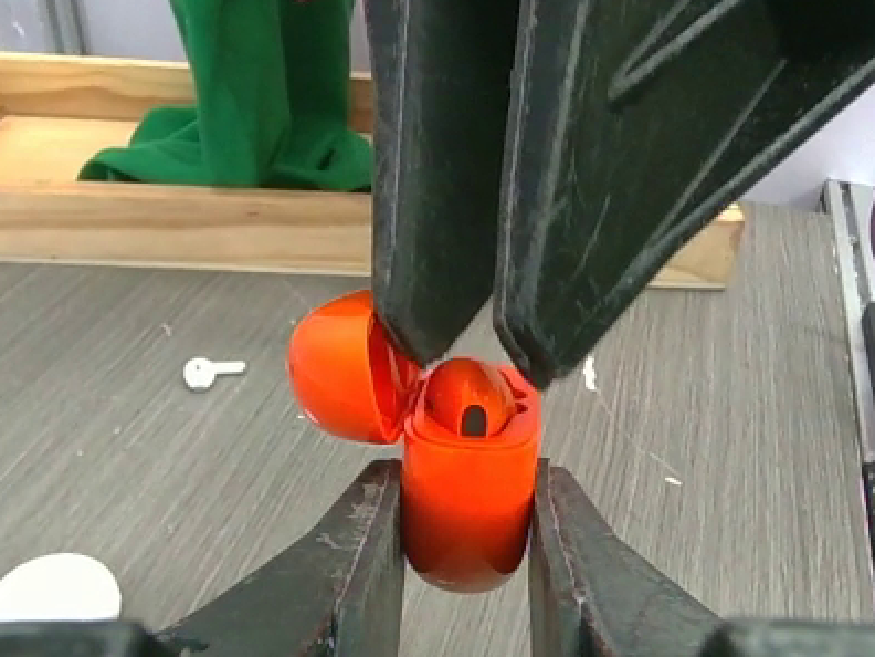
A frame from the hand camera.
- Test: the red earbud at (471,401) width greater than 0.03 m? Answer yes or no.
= No
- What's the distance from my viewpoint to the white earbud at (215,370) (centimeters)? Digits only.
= 47.2
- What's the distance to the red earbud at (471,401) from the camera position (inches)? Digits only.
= 4.9
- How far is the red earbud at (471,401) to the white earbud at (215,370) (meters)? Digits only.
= 0.374
